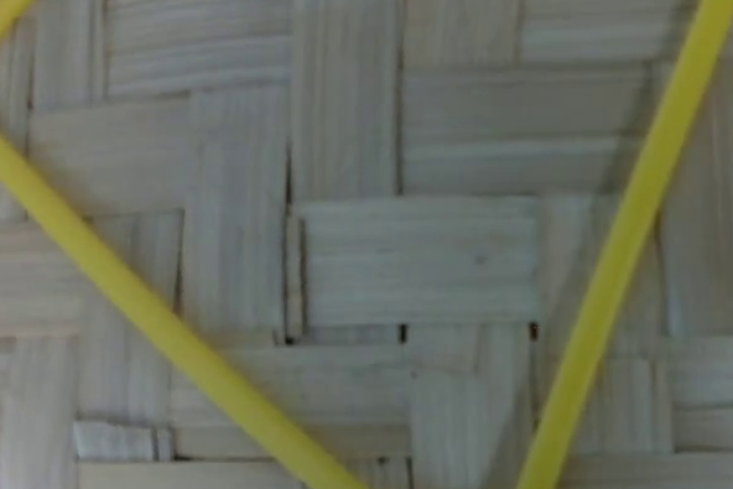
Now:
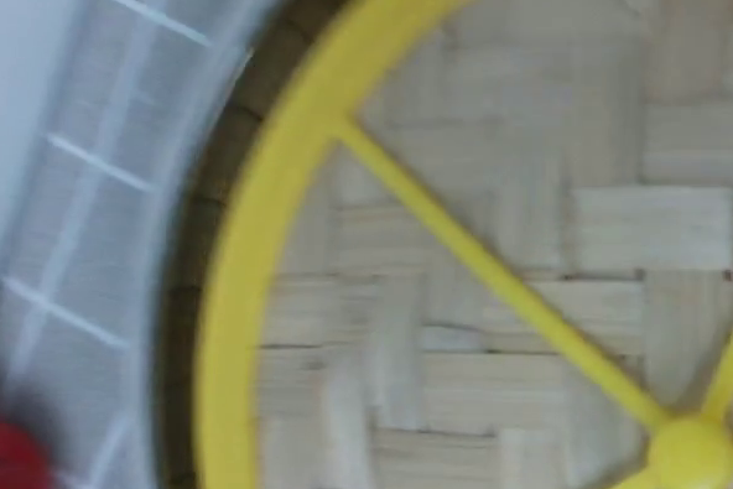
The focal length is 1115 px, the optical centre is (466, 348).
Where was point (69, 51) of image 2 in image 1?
out of view
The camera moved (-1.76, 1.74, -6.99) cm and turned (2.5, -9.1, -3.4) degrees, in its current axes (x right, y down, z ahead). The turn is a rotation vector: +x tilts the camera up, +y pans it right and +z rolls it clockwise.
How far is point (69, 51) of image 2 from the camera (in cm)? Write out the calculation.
Same point in image 1: out of view, so can't triangulate
Estimated depth: about 32.5 cm
